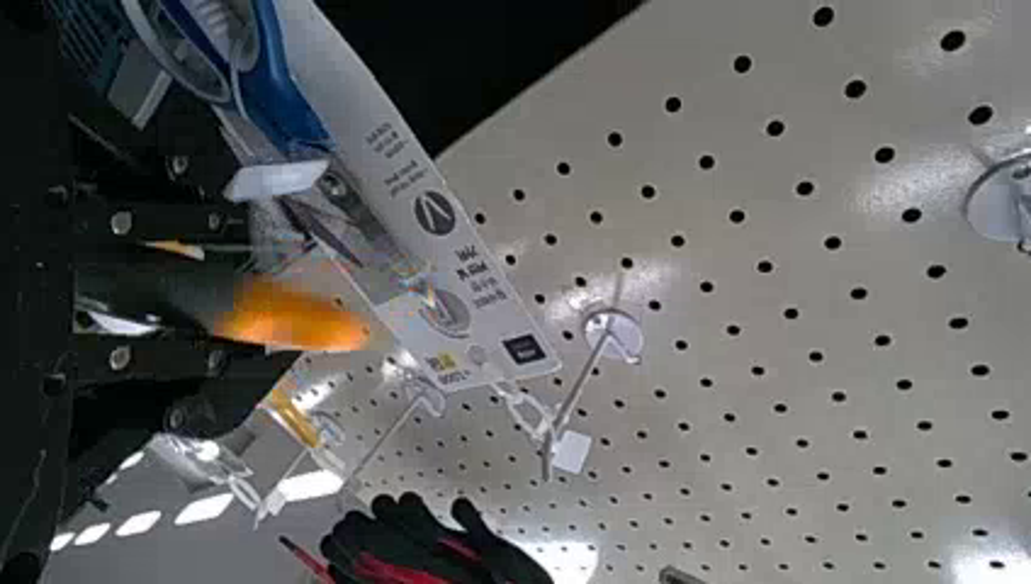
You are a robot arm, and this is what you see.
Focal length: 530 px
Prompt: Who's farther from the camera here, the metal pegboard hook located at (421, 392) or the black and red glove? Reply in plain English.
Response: Of the metal pegboard hook located at (421, 392) and the black and red glove, the camera is farther from the metal pegboard hook.

